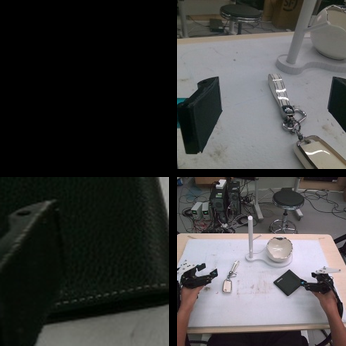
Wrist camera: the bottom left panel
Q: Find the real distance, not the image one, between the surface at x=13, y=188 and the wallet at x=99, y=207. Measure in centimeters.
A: 4 centimeters
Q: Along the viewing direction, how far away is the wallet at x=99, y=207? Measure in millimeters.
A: 151 millimeters
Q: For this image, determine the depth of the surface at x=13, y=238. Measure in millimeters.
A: 87 millimeters
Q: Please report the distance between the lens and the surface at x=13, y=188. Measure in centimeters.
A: 17 centimeters
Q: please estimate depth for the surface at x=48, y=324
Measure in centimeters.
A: 15 centimeters
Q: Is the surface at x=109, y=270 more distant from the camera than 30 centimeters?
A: no
